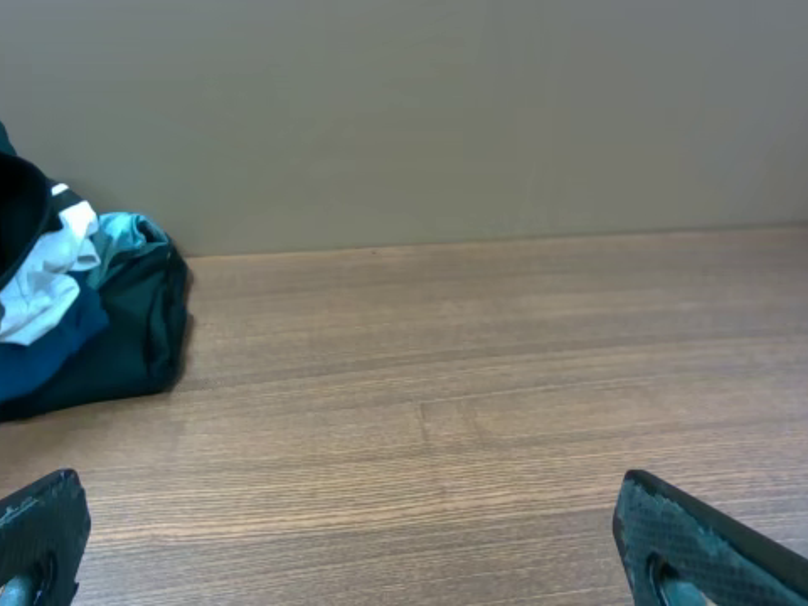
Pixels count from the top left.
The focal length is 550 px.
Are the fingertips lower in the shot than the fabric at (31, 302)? yes
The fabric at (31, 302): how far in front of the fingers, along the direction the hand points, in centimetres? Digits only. 25
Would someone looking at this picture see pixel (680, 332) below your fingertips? no
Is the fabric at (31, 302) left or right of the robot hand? left
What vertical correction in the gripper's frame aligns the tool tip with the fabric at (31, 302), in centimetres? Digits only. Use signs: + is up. -8
